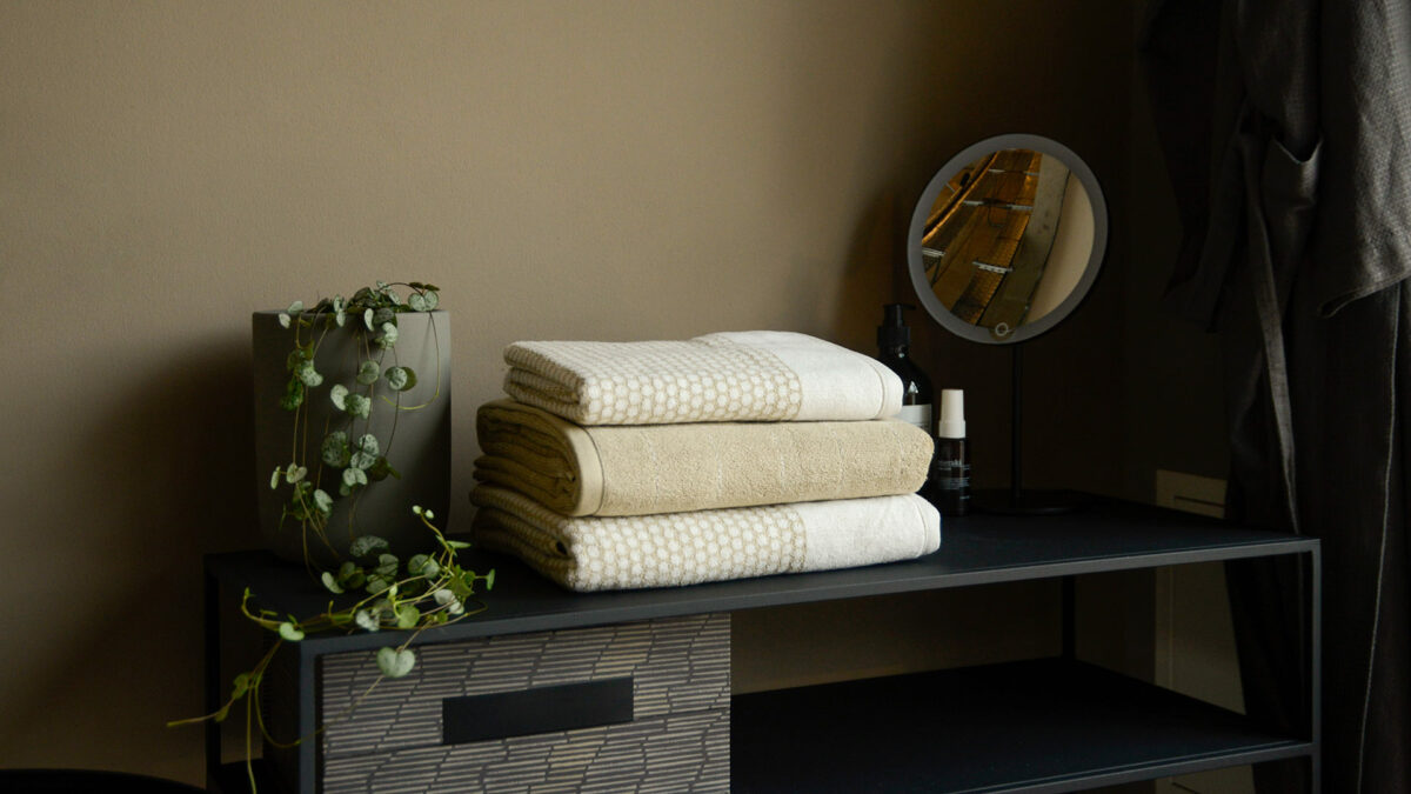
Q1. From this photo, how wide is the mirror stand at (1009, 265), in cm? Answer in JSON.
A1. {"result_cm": 18.4}

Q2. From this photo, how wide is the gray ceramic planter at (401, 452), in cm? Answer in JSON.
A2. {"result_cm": 17.5}

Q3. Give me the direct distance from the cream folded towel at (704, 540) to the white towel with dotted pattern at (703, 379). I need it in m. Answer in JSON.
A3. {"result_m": 0.129}

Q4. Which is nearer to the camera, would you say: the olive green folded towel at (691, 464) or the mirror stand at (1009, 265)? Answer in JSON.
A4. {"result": "olive green folded towel"}

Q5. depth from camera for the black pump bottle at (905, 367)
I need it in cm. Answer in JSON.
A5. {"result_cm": 180.3}

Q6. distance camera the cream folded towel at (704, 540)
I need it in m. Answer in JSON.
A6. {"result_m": 1.490}

